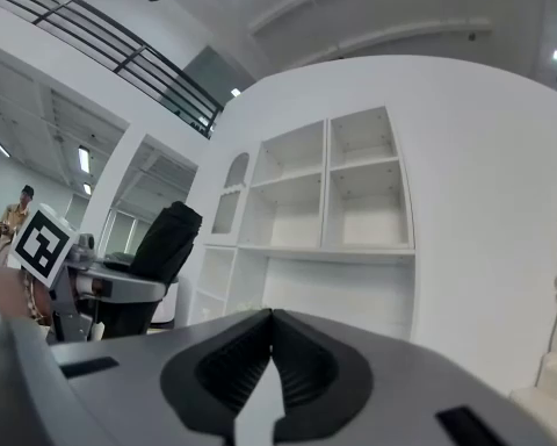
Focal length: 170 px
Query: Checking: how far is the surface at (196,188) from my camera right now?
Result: Roughly 73.9 inches
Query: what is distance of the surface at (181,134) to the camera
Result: Roughly 76.5 inches
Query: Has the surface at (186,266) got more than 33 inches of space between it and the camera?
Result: Yes
